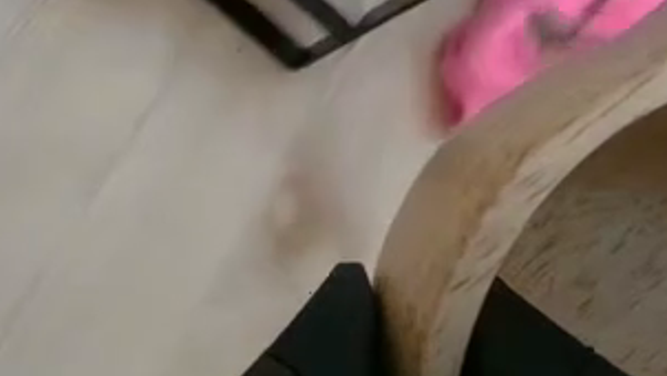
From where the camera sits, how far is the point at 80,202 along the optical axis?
0.22m

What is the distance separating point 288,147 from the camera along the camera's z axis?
0.26 meters

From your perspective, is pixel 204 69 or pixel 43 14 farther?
pixel 204 69

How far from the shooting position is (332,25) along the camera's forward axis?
23.4 centimetres

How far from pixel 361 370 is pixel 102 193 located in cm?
17.2

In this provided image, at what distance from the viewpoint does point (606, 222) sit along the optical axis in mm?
115

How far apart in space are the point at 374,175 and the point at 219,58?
0.07 m

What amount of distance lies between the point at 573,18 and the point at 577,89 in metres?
0.27

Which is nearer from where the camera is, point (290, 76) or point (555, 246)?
point (555, 246)

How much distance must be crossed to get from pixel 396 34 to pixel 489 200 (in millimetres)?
226

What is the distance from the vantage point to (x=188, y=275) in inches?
9.31

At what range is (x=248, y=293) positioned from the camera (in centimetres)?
24.7

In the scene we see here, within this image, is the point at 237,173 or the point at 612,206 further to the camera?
the point at 237,173

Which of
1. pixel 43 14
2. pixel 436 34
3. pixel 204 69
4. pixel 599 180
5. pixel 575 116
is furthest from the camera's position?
pixel 436 34

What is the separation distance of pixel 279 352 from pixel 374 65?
0.730 ft

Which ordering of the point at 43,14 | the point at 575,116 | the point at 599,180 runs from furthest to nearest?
the point at 43,14
the point at 599,180
the point at 575,116

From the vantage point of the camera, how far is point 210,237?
0.795 ft

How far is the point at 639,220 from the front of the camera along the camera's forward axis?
11.6cm

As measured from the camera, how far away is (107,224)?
224 mm

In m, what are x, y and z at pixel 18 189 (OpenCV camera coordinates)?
(-0.094, 0.000, 0.211)

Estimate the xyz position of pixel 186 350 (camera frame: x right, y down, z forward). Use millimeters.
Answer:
(-48, 53, 234)

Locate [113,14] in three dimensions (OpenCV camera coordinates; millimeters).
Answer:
(-72, -57, 231)

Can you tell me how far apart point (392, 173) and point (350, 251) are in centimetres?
3.7
